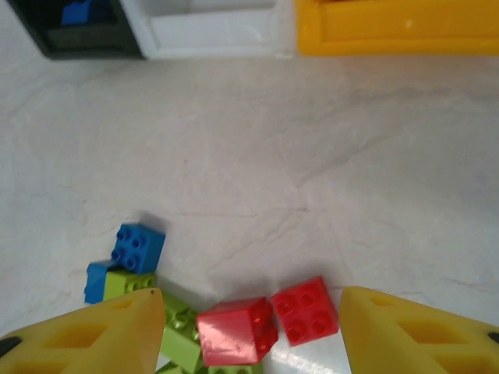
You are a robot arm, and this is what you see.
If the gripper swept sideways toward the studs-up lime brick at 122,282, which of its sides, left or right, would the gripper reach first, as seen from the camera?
right

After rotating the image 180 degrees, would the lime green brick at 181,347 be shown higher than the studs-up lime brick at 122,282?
yes

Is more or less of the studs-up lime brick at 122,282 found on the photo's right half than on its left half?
less

